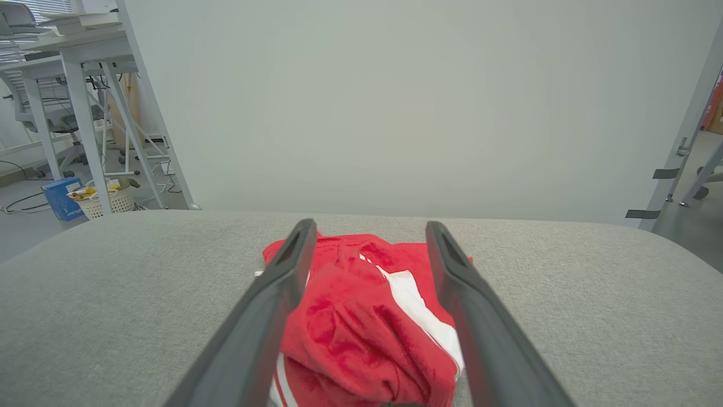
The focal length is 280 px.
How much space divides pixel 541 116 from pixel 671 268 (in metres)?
0.332

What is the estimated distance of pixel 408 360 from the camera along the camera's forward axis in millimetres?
164

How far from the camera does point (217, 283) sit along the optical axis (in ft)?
1.068

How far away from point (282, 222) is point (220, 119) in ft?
1.327

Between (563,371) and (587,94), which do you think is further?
(587,94)

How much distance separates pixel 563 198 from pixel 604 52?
288 mm

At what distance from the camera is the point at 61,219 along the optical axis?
4.631ft

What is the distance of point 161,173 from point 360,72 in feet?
6.820

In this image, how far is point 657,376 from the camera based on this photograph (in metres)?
0.201

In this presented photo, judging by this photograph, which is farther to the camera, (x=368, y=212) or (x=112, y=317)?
(x=368, y=212)

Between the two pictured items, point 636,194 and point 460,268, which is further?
point 636,194

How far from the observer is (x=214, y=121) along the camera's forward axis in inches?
27.82

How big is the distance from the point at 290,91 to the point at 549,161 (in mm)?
577

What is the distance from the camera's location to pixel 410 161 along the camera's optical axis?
63.4cm

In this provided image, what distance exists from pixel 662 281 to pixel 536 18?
1.462ft

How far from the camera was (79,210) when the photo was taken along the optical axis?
4.724 ft

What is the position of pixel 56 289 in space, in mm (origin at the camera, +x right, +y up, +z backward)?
(-391, -111, -337)

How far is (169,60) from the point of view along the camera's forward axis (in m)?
0.658

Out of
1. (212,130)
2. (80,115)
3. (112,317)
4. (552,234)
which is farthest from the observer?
(80,115)

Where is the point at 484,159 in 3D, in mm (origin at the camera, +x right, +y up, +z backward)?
(267, 94, -595)

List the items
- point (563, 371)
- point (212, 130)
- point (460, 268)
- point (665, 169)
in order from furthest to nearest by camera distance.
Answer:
point (212, 130) > point (665, 169) > point (563, 371) > point (460, 268)

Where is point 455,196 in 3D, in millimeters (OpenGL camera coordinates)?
(222, 15, -646)

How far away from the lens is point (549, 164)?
1.879 ft
